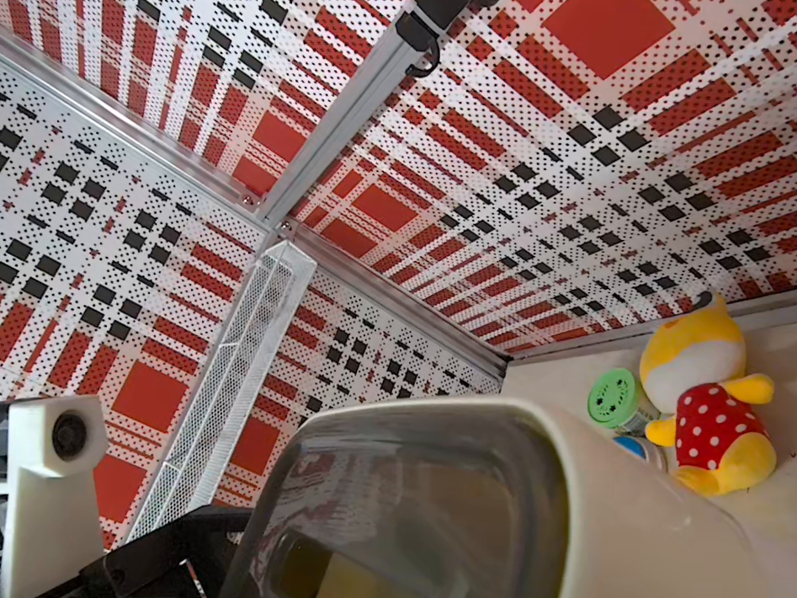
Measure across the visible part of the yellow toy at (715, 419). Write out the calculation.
Real size ≈ 16.8 cm
Edge pixels: (659, 327), (755, 484)
Size in the image = √((755 - 659)² + (484 - 327)²) = 184 px
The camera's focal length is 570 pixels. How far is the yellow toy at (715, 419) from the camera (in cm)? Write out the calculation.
Distance = focal length × real size / size in the image = 570 × 16.8 / 184 = 52.0 cm
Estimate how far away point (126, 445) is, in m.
0.724
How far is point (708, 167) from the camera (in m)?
0.518
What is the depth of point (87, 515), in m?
0.261
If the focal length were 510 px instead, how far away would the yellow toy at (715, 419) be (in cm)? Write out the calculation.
Distance = focal length × real size / size in the image = 510 × 16.8 / 184 = 46.6 cm
